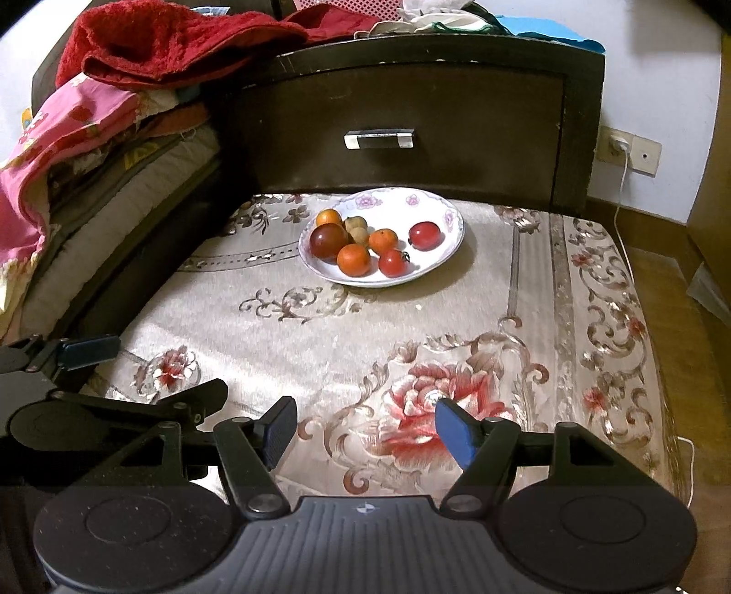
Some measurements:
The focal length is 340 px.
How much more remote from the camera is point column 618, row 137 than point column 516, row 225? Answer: 5.9 inches
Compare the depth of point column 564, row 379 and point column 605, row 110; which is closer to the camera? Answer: Point column 564, row 379
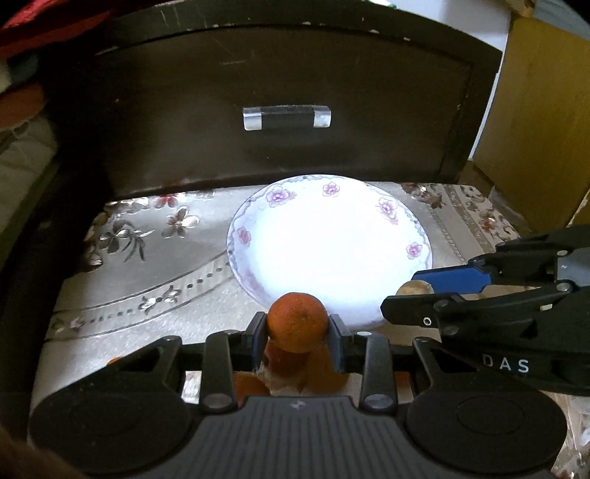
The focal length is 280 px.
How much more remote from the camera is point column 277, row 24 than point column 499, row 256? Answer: 2.0 inches
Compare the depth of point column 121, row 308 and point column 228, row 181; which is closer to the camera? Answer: Point column 121, row 308
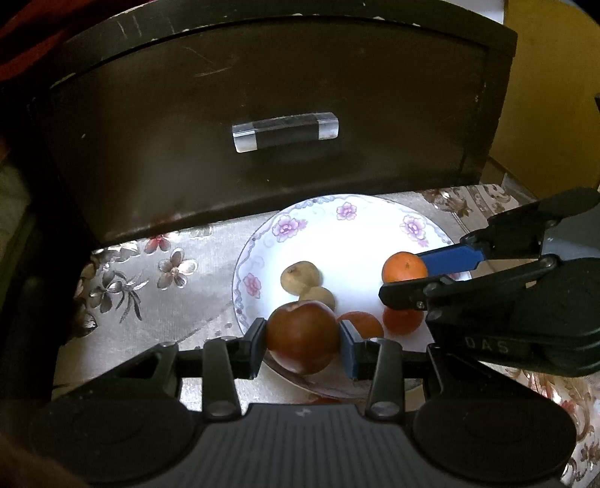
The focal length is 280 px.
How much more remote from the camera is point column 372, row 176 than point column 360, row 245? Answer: 1.6 inches
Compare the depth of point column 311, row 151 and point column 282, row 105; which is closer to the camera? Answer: Point column 282, row 105
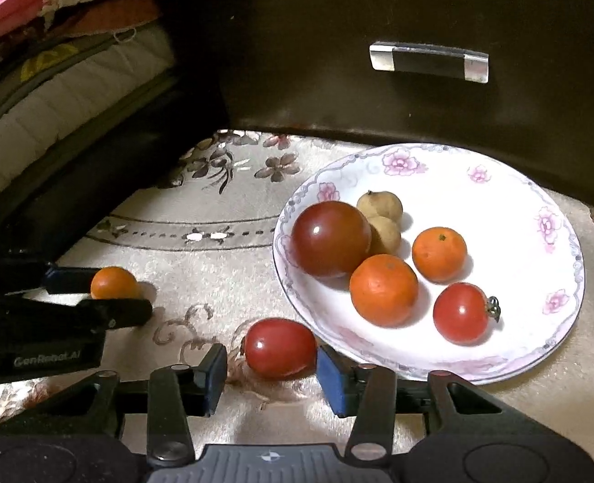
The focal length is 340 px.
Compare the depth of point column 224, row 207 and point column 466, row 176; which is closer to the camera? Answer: Point column 466, row 176
